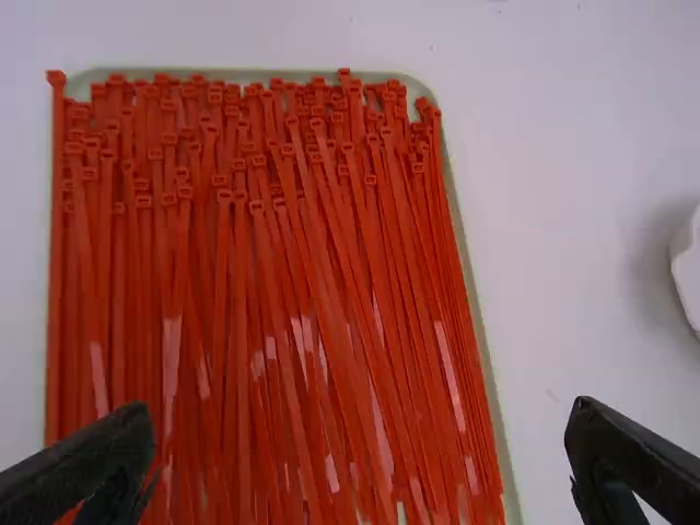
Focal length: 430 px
- distance from camera to the spot at (34, 101): 10.8 inches.
- more remote of the spot at (80, 501) and the spot at (380, 420): The spot at (380, 420).
- the spot at (20, 167) distance from viewpoint: 10.3 inches.
